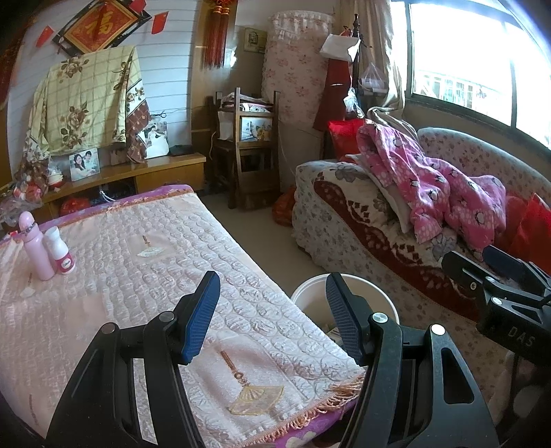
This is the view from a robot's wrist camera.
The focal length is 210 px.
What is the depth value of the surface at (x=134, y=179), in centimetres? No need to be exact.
123 centimetres
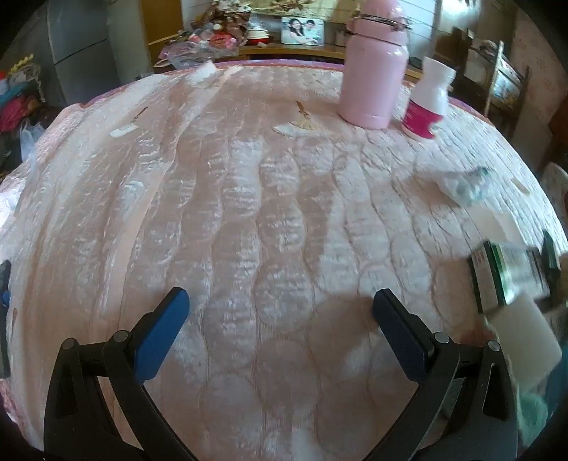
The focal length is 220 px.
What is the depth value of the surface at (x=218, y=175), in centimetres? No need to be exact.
15 centimetres
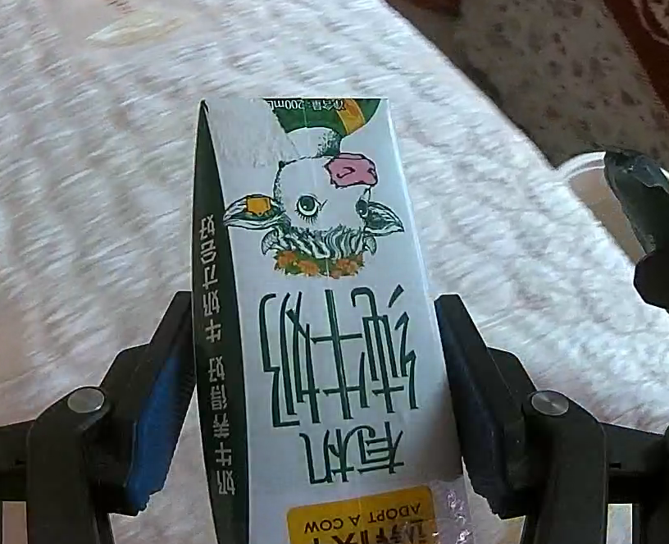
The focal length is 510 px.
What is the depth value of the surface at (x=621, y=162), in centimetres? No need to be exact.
14 centimetres
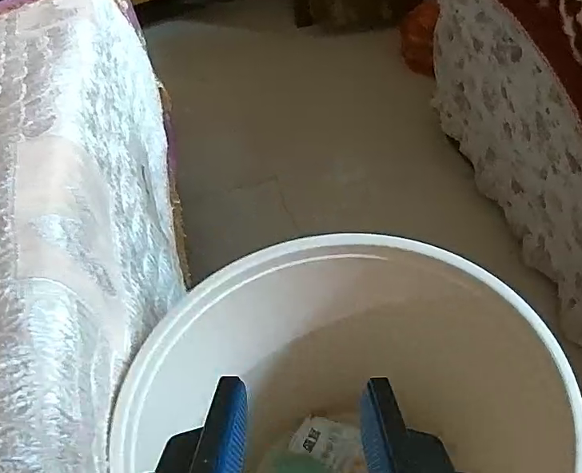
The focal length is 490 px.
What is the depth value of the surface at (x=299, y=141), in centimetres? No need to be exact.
102 centimetres
